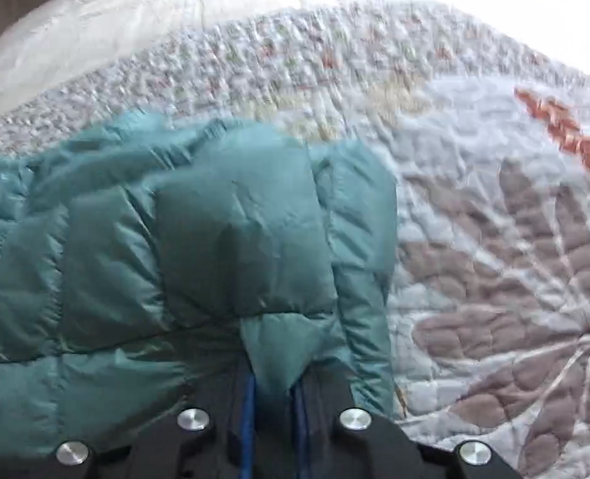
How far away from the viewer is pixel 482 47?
0.285 m

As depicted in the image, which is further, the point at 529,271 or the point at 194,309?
the point at 529,271

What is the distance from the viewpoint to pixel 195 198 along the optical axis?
138mm

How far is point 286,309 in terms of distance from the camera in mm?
115

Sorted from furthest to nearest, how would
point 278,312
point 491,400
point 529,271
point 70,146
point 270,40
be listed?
point 270,40 > point 70,146 > point 529,271 > point 491,400 > point 278,312

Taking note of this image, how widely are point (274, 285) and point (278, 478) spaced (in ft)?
0.231

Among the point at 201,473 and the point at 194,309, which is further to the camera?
the point at 194,309

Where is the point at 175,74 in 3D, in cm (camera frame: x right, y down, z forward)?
(-11.2, -15.8, 33.3)

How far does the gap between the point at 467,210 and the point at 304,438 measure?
6.57 inches

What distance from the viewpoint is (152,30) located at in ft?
1.394

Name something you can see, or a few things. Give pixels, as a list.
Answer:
- jacket [69,279]

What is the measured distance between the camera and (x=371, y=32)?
0.314 metres

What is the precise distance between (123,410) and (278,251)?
79mm

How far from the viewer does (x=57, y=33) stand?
557 millimetres

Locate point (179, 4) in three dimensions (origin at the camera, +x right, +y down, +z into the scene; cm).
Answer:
(-15.9, -33.6, 46.0)

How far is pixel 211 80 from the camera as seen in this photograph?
1.023 feet

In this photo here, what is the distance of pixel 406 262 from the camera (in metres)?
0.191

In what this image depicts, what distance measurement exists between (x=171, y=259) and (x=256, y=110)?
17.8 cm
